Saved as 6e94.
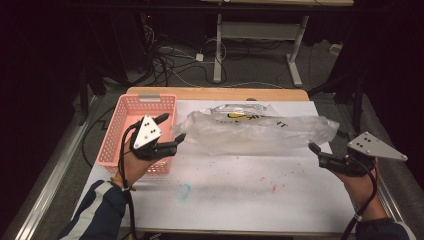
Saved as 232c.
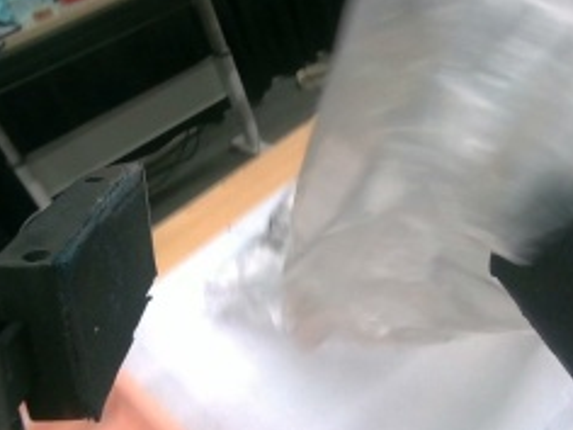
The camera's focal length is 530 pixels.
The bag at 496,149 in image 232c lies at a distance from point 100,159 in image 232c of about 170.4 centimeters.
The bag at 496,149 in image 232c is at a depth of 9.3 centimeters.
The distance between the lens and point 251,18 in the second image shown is 219.1 centimeters.
